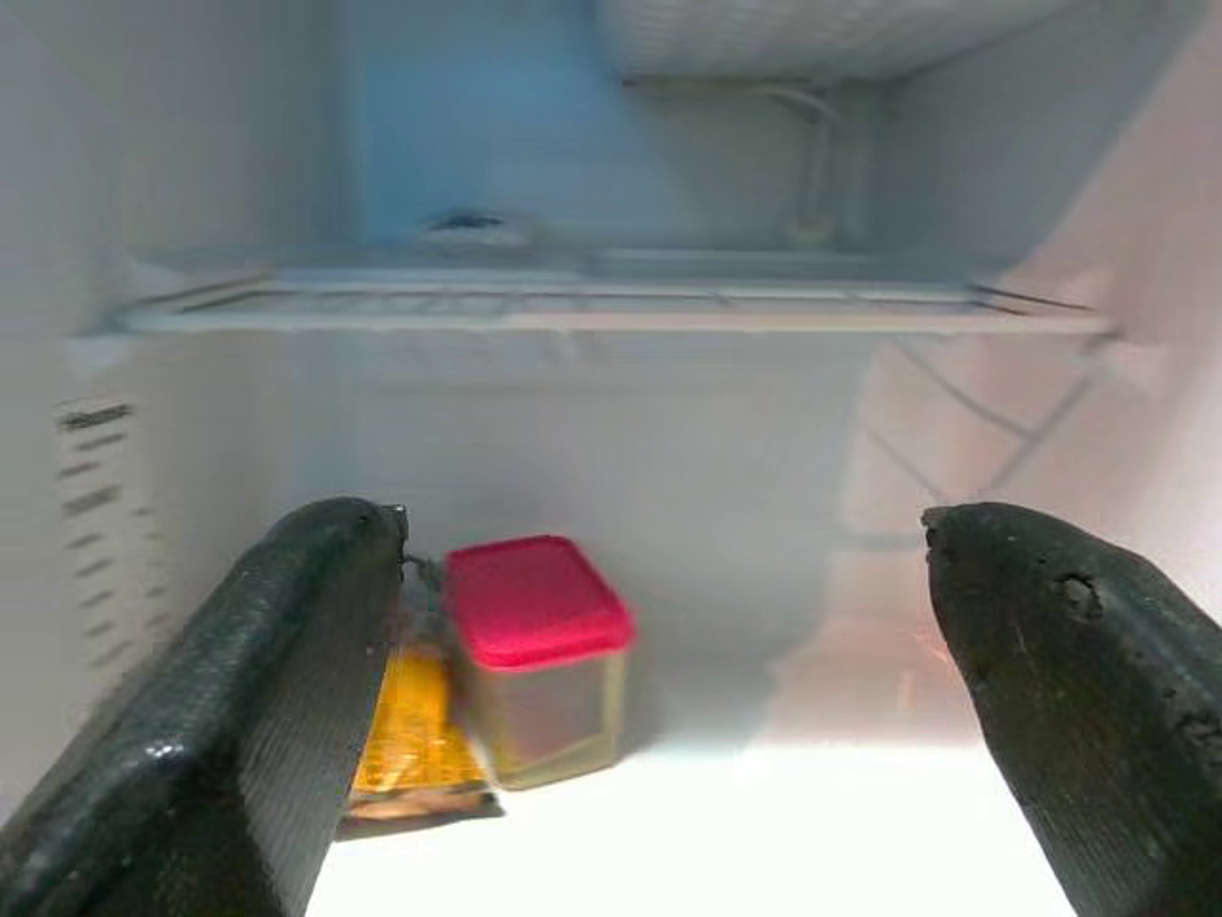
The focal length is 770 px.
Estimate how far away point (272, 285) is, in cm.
34.9
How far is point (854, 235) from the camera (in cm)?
47.1
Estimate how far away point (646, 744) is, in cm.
33.3
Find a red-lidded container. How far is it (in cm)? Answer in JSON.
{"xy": [545, 629], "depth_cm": 29.8}
